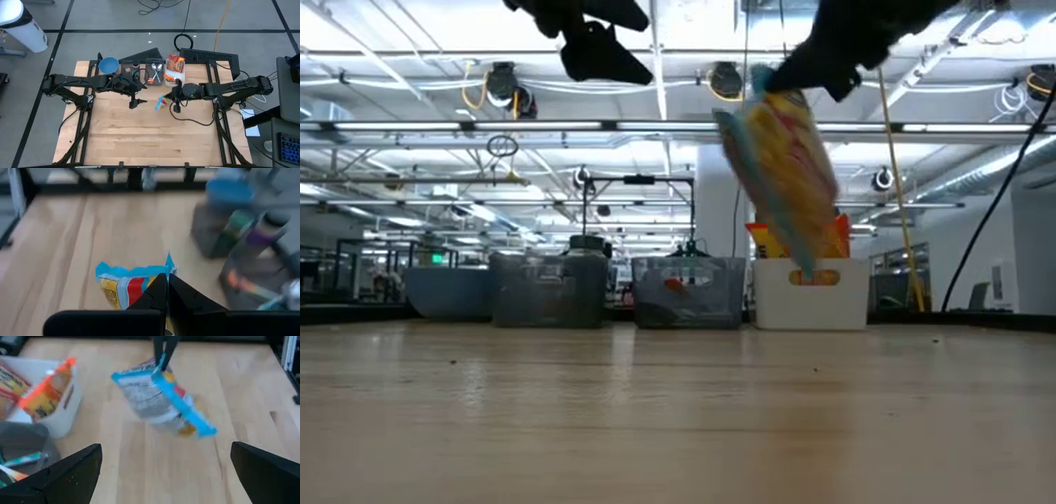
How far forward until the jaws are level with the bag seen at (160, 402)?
Approximately 101 mm
